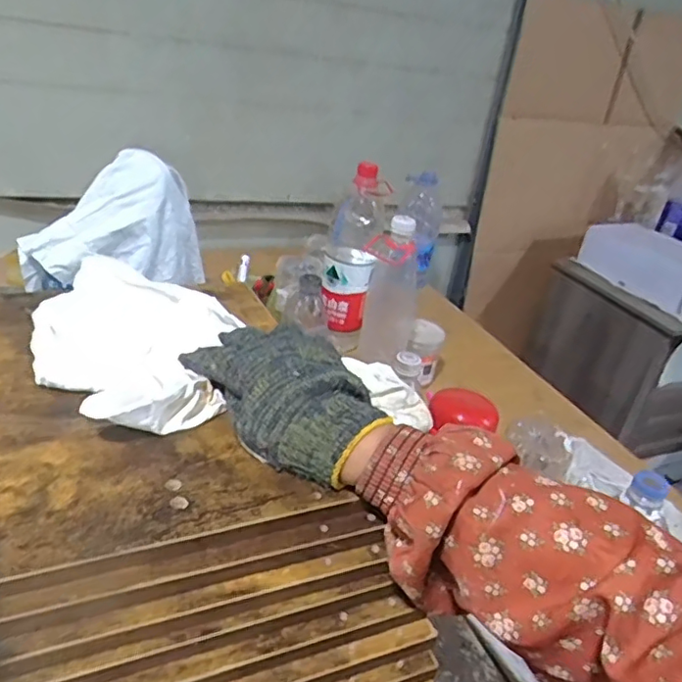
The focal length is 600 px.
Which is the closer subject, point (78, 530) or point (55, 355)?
point (78, 530)

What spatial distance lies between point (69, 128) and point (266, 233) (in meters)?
0.457

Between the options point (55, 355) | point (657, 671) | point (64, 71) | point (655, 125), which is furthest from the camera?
point (655, 125)

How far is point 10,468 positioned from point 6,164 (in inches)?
36.72

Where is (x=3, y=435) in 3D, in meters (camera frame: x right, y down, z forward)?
(-0.211, 0.059, 0.376)

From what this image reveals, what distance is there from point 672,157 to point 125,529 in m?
1.528

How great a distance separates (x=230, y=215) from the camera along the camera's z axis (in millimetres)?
1377

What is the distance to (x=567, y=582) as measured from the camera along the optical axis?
11.83 inches

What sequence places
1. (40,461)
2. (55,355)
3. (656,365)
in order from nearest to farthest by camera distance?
1. (40,461)
2. (55,355)
3. (656,365)

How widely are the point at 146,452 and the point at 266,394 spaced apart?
0.085 meters

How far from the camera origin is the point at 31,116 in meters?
1.077

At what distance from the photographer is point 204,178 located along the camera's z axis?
4.316 feet

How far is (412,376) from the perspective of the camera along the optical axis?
0.701 meters

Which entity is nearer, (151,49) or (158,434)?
(158,434)

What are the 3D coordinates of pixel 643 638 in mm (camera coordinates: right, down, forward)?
(140, 137, 278)

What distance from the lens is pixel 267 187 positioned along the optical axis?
1.335 m

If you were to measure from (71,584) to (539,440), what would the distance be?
0.586 meters

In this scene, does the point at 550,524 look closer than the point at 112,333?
Yes

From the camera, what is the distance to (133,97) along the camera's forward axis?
3.773ft

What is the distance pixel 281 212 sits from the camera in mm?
1373

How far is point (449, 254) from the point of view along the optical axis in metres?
1.569

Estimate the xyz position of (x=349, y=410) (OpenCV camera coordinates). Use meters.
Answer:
(0.005, 0.042, 0.369)

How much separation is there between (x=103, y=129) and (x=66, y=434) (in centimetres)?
95.2
